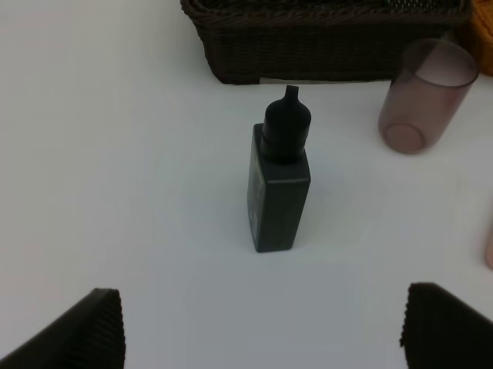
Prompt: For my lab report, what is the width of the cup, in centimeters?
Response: The breadth of the cup is about 6.4 cm.

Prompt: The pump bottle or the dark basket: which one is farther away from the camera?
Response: Between the pump bottle and the dark basket, the one lying at greater depth is the dark basket.

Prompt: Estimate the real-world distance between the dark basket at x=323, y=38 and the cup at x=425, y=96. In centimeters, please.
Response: distance from the dark basket to the cup is roughly 12.5 cm

